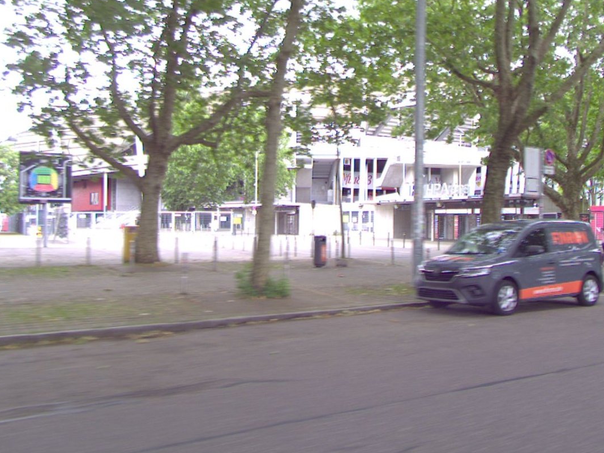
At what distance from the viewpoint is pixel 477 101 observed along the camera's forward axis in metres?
29.2

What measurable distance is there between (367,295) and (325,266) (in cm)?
607

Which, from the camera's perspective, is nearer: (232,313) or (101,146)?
(232,313)

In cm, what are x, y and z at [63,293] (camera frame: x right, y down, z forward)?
(-494, 134, 1142)

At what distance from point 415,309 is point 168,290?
5.37 m

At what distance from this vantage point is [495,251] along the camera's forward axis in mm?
10545

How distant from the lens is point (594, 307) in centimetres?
1084

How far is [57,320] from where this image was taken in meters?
8.83

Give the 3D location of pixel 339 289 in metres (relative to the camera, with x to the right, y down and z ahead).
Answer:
(0.87, 1.40, 12.93)

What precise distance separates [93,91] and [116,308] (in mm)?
13378

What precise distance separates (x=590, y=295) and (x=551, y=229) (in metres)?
1.67

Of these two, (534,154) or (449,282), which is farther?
(534,154)

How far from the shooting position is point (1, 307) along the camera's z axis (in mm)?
9672

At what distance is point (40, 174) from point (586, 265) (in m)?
28.8

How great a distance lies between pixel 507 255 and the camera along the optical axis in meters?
10.6

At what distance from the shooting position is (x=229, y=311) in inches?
393

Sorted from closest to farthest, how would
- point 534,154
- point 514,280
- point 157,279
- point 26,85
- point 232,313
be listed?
1. point 232,313
2. point 514,280
3. point 157,279
4. point 534,154
5. point 26,85

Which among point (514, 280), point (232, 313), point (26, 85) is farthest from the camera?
point (26, 85)

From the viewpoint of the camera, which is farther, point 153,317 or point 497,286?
point 497,286

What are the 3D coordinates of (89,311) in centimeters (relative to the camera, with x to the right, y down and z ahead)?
(-374, 143, 973)

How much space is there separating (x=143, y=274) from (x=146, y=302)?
4.62 meters

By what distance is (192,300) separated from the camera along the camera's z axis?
11.0m

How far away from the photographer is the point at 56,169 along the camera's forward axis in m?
31.8
